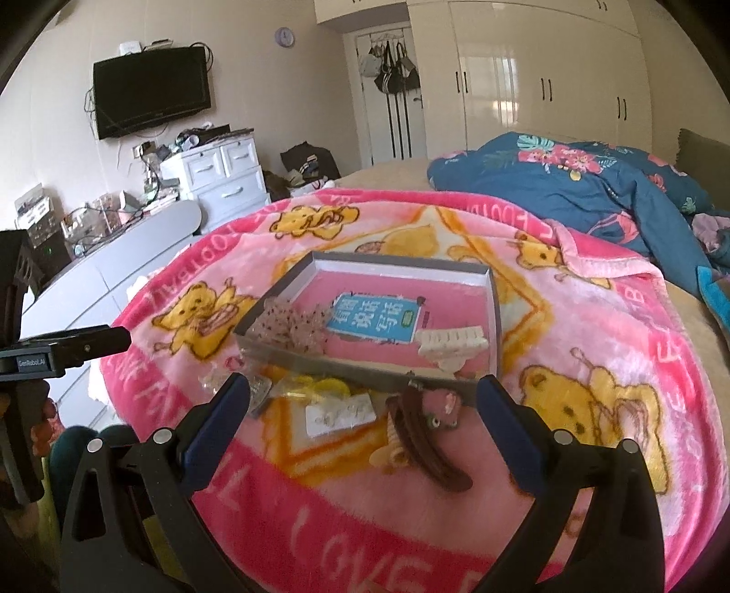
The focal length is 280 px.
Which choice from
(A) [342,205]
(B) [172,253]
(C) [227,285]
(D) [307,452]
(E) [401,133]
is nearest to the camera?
(D) [307,452]

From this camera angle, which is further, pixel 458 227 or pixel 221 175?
pixel 221 175

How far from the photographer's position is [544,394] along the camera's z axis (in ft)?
0.788

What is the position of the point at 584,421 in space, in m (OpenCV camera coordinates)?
(0.223, 0.123, 0.196)

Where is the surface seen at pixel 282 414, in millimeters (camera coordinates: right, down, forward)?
(-83, 119, 264)

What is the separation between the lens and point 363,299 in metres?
0.410

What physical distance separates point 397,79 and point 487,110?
1227mm

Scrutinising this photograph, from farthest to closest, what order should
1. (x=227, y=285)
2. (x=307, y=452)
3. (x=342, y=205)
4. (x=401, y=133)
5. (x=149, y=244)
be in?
(x=401, y=133)
(x=149, y=244)
(x=342, y=205)
(x=227, y=285)
(x=307, y=452)

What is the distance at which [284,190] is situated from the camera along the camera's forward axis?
5.442 ft

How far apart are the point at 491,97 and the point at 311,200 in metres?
2.280

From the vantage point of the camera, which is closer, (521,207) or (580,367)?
(580,367)

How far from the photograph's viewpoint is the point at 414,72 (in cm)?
236.3

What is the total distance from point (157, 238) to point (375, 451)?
1.307 meters

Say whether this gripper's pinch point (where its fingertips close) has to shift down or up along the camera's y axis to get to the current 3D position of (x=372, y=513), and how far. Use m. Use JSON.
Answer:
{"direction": "down", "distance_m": 0.133}

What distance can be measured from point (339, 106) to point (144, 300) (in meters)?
3.130

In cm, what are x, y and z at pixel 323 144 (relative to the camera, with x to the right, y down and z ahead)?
(-41.1, -162.4, 259.7)

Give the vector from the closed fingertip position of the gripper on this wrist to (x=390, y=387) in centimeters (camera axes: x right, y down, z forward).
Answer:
(2.6, 5.1, 13.8)

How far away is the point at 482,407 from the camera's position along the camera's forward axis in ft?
0.318

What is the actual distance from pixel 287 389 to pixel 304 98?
2.799 m

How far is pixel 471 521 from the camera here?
0.154 m

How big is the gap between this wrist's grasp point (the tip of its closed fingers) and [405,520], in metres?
0.143

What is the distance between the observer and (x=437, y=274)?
17.04 inches

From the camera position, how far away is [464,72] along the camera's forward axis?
1.784 m

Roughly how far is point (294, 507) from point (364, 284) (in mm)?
336

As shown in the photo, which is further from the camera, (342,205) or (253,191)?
(253,191)

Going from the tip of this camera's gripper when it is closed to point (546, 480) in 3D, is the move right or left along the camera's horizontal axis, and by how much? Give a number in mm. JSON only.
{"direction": "right", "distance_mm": 47}

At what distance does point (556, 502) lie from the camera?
41 mm
